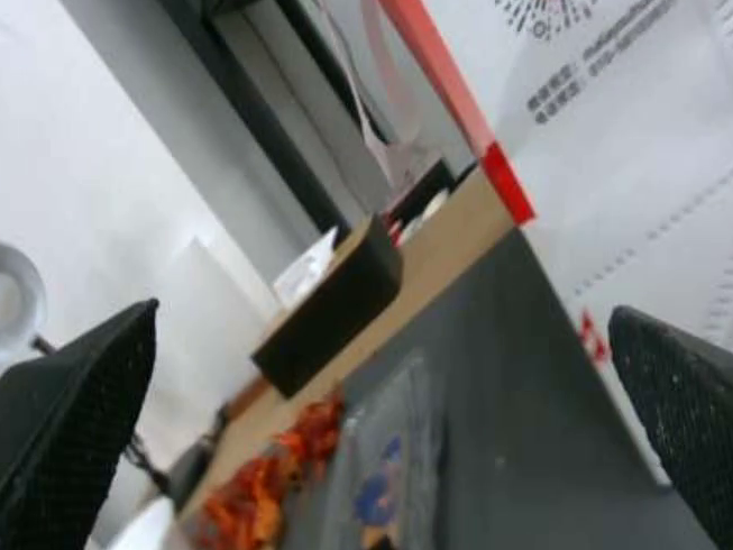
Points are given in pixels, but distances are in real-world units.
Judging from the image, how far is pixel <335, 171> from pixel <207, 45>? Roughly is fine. Around 39 cm.
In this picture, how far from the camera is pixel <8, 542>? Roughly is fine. Around 6 cm.
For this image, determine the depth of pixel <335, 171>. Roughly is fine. Around 124 cm.
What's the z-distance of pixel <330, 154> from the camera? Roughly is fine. Around 125 cm.
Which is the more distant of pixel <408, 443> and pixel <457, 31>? Pixel <408, 443>.
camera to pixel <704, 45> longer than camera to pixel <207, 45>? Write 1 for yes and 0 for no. 0
